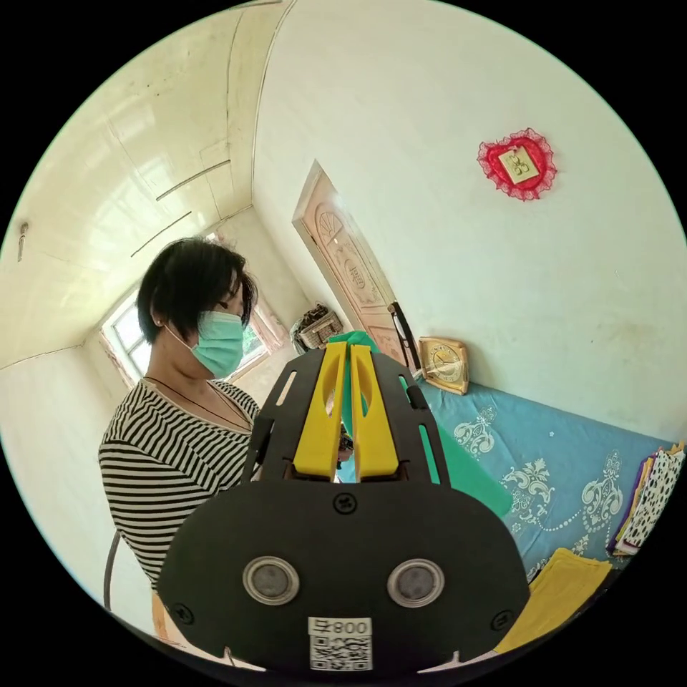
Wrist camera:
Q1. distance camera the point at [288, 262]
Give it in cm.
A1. About 307.4 cm from the camera.

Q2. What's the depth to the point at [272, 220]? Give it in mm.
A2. Approximately 2574 mm.

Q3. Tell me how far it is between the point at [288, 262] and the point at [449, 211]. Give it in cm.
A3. Roughly 286.1 cm.

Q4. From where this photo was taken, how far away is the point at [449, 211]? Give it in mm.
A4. About 717 mm.

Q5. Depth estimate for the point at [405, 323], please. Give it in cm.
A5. It's 158.4 cm away.

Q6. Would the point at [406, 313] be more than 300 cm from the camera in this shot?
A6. no

